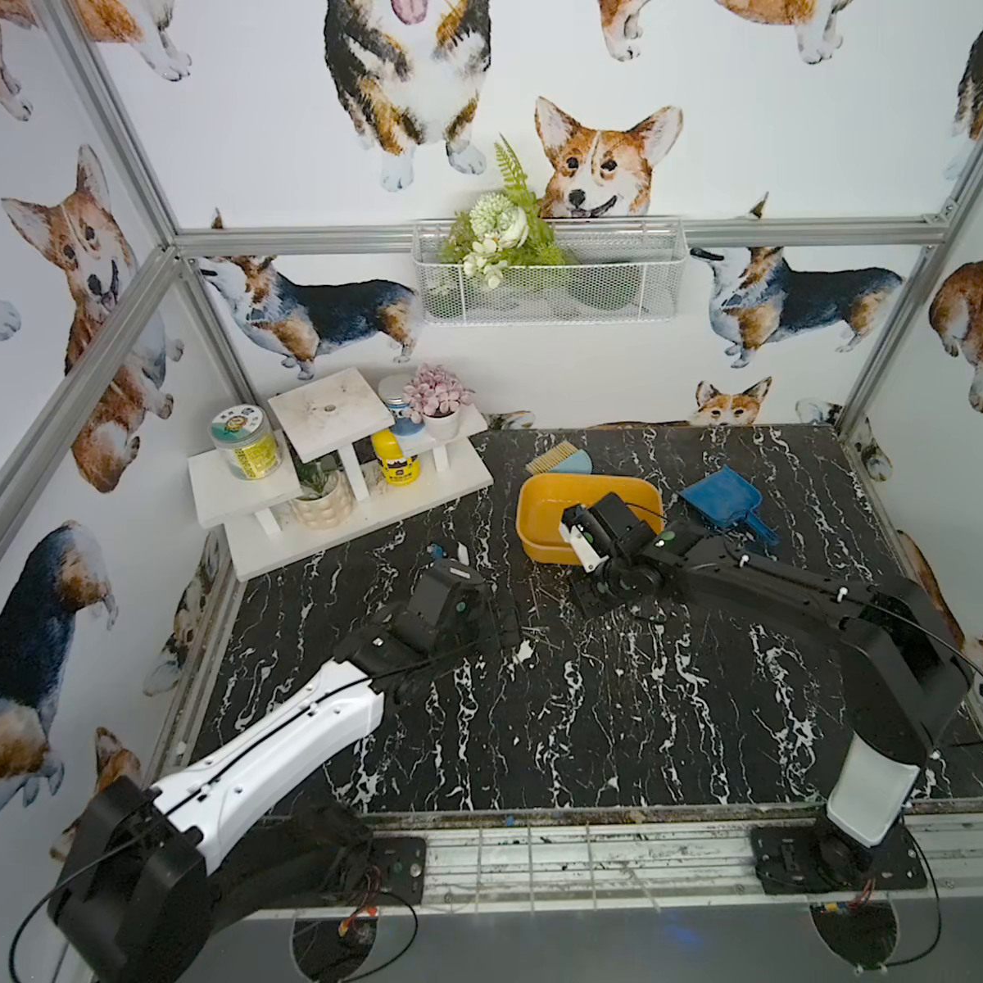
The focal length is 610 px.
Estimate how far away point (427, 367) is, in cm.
95.9
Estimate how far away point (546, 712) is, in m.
0.879
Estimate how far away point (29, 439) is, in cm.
65.8
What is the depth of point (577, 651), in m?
0.943
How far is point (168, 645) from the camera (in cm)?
93.7
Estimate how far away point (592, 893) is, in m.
0.741
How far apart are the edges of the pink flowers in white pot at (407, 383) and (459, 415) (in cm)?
9.5
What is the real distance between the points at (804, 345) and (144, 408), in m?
1.102
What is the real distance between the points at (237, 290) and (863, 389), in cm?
115.4
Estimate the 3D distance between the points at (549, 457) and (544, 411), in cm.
12.0
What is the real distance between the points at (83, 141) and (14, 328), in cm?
30.3
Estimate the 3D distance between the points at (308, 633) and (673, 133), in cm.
91.9
